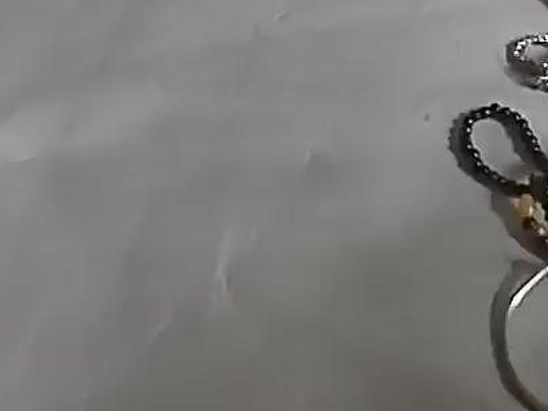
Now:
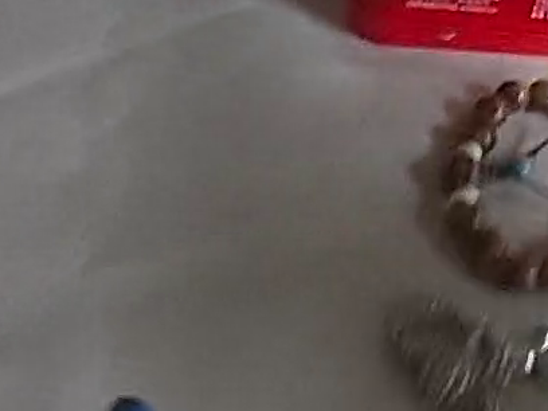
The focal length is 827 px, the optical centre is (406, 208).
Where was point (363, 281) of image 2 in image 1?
[493, 23]
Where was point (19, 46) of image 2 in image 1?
out of view
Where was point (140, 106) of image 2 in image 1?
out of view
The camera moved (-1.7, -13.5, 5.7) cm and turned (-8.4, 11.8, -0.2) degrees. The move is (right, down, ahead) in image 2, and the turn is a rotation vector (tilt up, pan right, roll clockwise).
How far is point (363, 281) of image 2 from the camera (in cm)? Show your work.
Match in image 1: (493, 23)
Lens distortion: small
Without the rotation = (493, 23) rotated by (8.4, -11.8, 0.2) degrees = (323, -110)
Shift in y = -110 - 281 = -391 px
Pixels from centre = -110 - 208 = -318 px
Depth = (focal length · move down - pixels from centre · move ahead) / shift = (827 · (-13.5) - (-318) · 5.7) / (-391) = (-11164.5 - (-1812.6)) / (-391) = -9351.9 / (-391) = 23.9 cm
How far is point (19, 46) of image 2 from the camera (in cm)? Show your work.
Match in image 1: out of view, so can't triangulate
Depth by eye ≈ 26.7 cm
